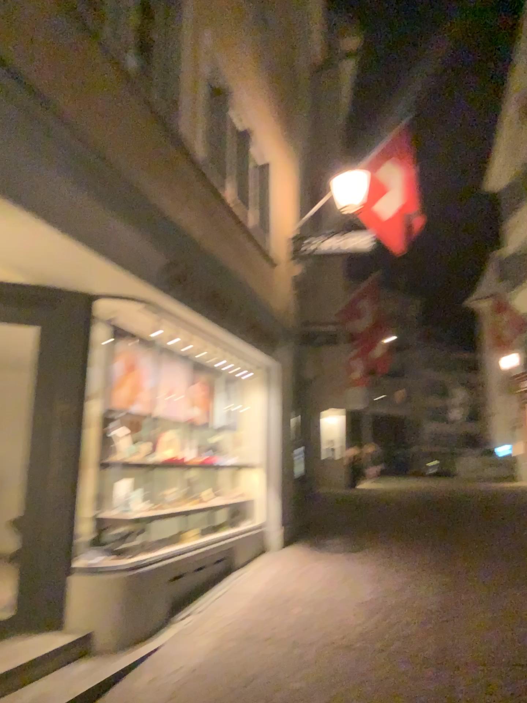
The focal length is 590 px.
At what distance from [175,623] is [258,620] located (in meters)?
0.64

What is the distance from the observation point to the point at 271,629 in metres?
4.39

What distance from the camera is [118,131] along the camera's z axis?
4.15 m

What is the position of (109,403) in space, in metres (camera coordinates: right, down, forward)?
(-1.25, 0.49, 4.80)

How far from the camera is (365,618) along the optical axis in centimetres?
463

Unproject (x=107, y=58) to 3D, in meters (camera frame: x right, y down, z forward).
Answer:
(-1.13, -2.07, 4.25)

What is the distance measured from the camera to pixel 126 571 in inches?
168

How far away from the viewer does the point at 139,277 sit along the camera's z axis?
4.34 metres

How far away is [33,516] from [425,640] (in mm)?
2893

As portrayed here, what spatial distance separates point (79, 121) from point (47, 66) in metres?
0.39

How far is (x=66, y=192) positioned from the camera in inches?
137

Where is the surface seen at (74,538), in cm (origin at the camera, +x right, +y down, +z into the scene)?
(-130, 134, 405)

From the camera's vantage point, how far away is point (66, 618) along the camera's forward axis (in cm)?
387

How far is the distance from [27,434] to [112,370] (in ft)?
3.21

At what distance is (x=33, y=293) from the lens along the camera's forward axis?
4.19 meters

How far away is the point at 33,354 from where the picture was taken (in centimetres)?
416
